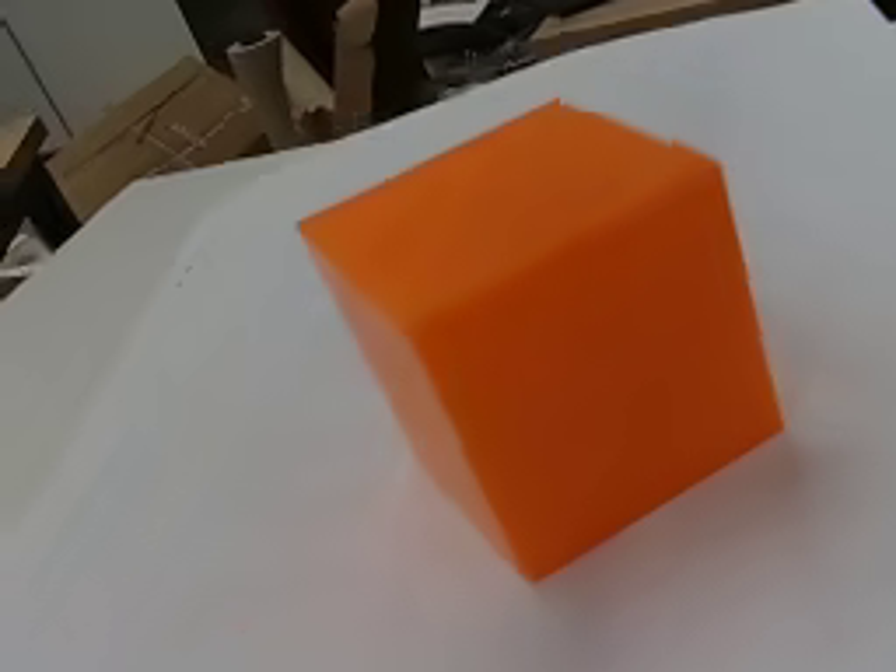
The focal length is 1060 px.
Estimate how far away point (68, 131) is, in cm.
391.9
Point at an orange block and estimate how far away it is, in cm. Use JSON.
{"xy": [544, 292], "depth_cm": 13.8}
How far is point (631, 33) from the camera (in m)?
1.114
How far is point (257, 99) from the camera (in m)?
1.566
